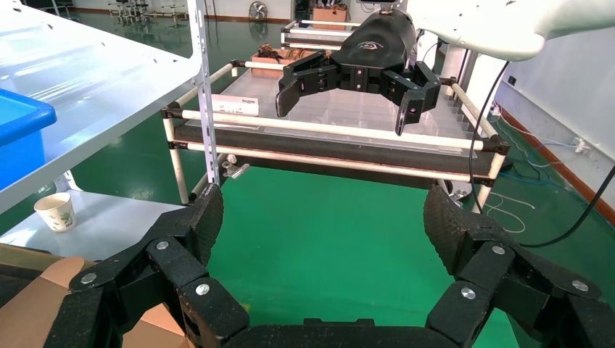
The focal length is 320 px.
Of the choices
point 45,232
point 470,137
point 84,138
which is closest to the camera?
point 84,138

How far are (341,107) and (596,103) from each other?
1.93 metres

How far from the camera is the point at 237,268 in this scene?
56.9 cm

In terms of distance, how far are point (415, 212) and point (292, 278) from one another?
0.33 metres

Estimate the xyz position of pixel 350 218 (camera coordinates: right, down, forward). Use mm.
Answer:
(93, 90, 695)

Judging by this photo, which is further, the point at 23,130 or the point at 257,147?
the point at 257,147

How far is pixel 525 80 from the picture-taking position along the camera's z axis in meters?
2.78

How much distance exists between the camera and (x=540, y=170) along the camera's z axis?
7.621ft

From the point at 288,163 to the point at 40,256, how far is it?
666 millimetres

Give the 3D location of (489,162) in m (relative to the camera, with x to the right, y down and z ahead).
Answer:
(0.528, -0.046, 0.916)

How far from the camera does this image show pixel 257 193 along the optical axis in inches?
29.44

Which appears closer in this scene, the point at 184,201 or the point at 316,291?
the point at 316,291

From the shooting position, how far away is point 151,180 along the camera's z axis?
204.8 cm

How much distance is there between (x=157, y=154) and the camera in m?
2.30

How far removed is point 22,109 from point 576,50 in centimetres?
305.0

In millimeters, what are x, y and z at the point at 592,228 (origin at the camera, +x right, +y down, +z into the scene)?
(1676, 296, 1847)

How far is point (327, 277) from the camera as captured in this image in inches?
22.31

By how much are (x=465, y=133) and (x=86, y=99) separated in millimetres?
1047

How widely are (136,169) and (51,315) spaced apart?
6.325 ft

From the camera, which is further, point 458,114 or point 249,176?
point 458,114

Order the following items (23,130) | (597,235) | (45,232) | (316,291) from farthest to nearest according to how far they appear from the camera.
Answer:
(597,235)
(45,232)
(316,291)
(23,130)

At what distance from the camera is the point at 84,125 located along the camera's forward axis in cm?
41.4

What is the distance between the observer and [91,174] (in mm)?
2071
